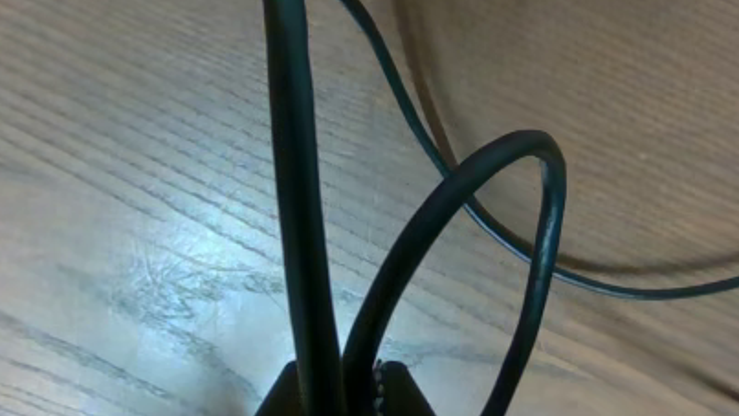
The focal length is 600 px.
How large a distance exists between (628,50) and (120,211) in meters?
0.22

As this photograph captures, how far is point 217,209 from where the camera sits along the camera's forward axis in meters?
0.25

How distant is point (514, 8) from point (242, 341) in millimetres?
179

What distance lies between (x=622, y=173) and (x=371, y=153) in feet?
0.34

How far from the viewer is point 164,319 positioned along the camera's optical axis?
257mm

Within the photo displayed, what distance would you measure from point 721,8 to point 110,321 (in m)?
0.28

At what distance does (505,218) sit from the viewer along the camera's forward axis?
0.25 meters

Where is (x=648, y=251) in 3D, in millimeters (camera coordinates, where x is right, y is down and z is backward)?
(118, 18, -257)

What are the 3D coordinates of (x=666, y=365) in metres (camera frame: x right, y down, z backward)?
(0.131, 0.070, -0.270)

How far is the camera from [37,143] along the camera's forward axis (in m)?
0.24

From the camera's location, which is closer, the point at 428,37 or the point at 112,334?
the point at 428,37

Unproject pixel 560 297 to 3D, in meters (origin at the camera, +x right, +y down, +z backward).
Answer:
(0.082, 0.038, -0.261)

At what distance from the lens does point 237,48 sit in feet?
0.76

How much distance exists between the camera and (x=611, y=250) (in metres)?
0.26

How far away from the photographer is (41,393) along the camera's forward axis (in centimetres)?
26.4

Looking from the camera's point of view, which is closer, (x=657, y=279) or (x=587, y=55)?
(x=587, y=55)

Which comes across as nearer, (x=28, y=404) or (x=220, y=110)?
(x=220, y=110)

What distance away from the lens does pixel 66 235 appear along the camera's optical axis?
247 millimetres

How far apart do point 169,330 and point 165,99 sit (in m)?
0.10

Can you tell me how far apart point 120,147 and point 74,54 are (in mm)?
41

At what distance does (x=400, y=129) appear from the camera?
24.0 centimetres
